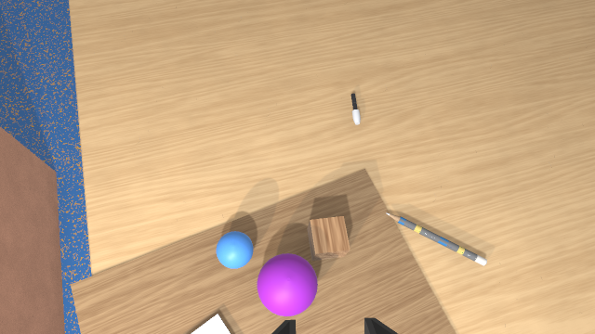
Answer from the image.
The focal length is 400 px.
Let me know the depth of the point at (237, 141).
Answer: Around 0.55m
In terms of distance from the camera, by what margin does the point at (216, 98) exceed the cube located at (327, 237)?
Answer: Around 0.12m
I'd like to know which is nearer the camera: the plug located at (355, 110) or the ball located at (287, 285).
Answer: The ball
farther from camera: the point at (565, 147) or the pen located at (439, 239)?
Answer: The point at (565, 147)
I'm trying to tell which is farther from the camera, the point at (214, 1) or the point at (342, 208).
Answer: The point at (214, 1)
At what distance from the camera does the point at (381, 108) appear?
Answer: Around 0.58m
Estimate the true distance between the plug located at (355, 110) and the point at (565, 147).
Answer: Around 0.31m
